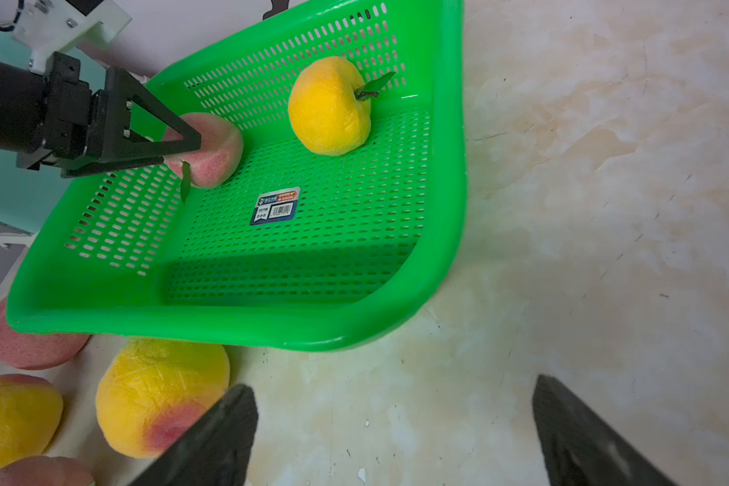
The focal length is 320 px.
Question: Tell me the sideways distance I'd have to cover to line up with the green basket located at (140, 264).
Answer: 26.1 centimetres left

Question: Must the jaws be moved left so they line up with the small label? Return a boolean.
Answer: True

Question: How far must the jaws travel forward to reach the level of the small label?
Answer: 23.1 centimetres

Question: I need the approach-axis distance from the fingertips to the green basket.
Answer: 20.9 centimetres

